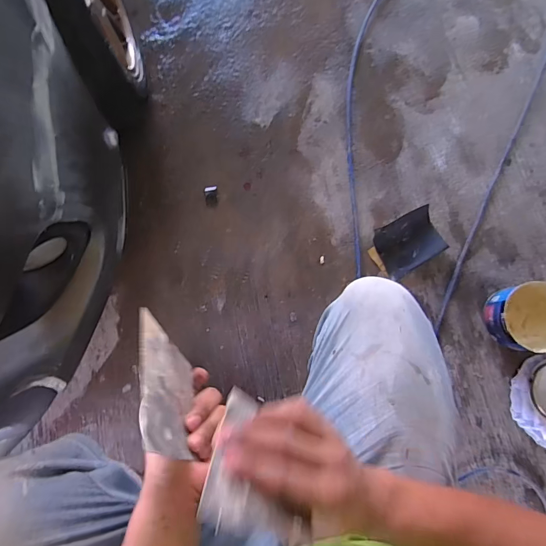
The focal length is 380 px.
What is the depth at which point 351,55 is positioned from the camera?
94.6cm

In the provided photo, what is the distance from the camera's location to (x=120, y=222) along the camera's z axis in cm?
62.7

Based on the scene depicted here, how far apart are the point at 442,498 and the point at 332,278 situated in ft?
1.73

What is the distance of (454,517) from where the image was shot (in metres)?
0.32

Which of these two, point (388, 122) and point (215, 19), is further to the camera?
point (215, 19)

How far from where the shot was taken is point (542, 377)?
2.595 feet

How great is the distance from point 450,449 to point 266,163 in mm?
683

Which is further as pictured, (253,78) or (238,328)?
(253,78)

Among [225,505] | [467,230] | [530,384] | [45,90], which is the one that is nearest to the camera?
[225,505]

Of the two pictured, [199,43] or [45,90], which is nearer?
[45,90]

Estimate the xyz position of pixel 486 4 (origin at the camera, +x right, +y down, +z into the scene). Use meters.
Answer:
(0.567, -0.712, 1.000)

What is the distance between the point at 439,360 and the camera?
517mm

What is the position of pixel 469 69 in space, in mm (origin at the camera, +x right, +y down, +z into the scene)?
(497, -514, 953)

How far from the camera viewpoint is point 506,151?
2.959ft

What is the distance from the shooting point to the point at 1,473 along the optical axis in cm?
34.5

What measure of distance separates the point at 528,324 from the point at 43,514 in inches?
33.91

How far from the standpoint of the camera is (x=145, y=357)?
1.136 feet

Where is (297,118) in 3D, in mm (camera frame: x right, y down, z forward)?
(61, -377, 919)

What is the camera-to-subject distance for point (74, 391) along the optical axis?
0.82m

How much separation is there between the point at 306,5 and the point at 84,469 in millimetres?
1141

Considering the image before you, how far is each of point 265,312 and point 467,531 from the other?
1.817 feet

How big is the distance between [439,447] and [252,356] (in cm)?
43.3

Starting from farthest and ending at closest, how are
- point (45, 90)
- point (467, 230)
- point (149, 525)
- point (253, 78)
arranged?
1. point (253, 78)
2. point (467, 230)
3. point (45, 90)
4. point (149, 525)
